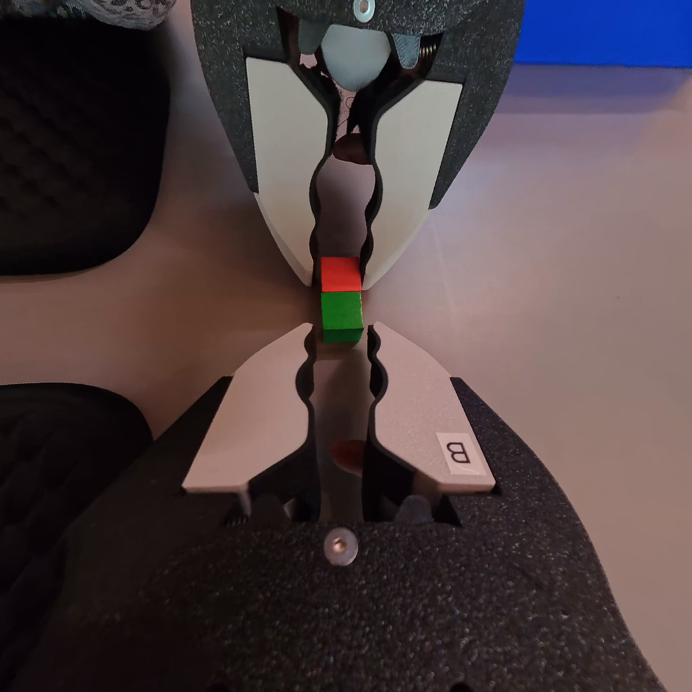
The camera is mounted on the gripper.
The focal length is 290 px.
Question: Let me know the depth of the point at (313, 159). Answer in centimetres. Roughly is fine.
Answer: 11 cm

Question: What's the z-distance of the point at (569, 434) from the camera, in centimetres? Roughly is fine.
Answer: 15 cm

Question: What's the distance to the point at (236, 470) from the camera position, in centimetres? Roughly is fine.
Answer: 7 cm

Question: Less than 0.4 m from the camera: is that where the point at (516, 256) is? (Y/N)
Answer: Y

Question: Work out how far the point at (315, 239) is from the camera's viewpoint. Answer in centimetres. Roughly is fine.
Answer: 14 cm

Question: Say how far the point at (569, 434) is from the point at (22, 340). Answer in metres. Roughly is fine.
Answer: 0.29 m

